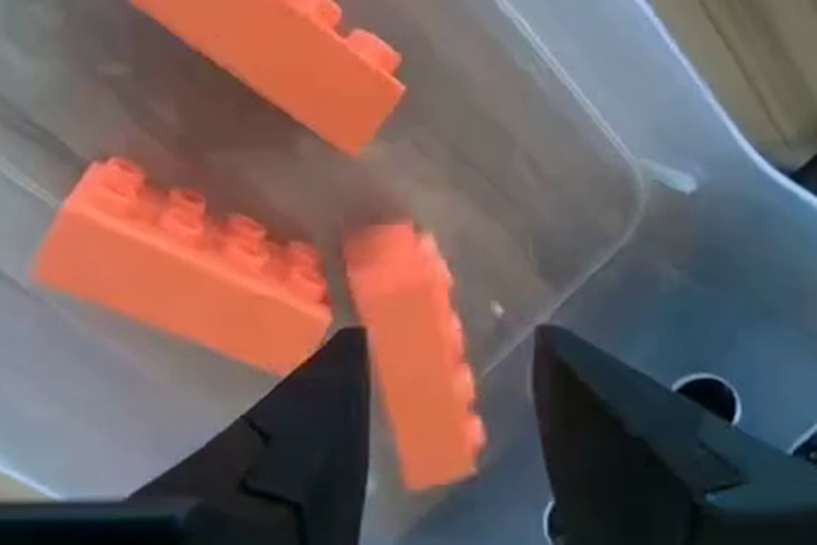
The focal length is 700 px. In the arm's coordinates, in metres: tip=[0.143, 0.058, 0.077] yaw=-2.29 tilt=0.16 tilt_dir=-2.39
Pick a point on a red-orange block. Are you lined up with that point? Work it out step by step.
Red-orange block: pixel (411, 353)
Where the gripper would land: (376, 178)
Gap right in the image ≈ 0.002 m
Gap up in the image ≈ -0.029 m
Image right, in the arm's axes = (cos(yaw), sin(yaw)) = (cos(-2.29), sin(-2.29)) = (-0.659, -0.752)
Image up, in the arm's axes = (-sin(yaw), cos(yaw)) = (0.752, -0.659)
Move = gap right × image right + gap up × image up = 0.002 × (-0.659, -0.752) + (-0.029) × (0.752, -0.659) = (-0.023, 0.018) m
Goal = tip + move = (0.143, 0.058) + (-0.023, 0.018) = (0.120, 0.076) m
Length of the move = √((-0.023)² + 0.018²) = 0.029 m
Lined up (within 0.02 m)? 0.029 ≥ 0.02, so no
